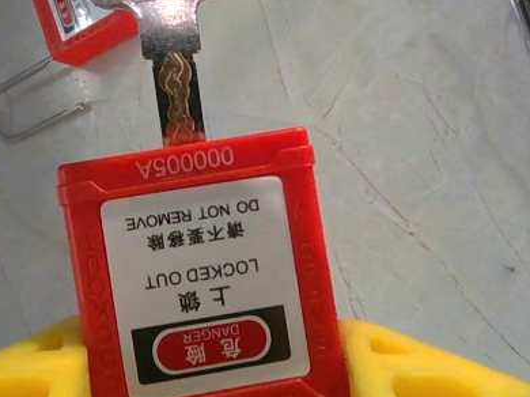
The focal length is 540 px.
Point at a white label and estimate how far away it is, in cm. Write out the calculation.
Pixel: (201, 257)
Edge pixels: (189, 188), (220, 389)
Span in the image = √((220 - 189)² + (389 - 188)²) = 203 px
Physical span ≈ 2.9 cm
Depth = focal length × physical span / span in the image = 540 × 2.9 / 203 = 7.7 cm
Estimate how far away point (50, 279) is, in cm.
26.4
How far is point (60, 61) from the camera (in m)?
0.251
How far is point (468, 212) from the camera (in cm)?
20.4
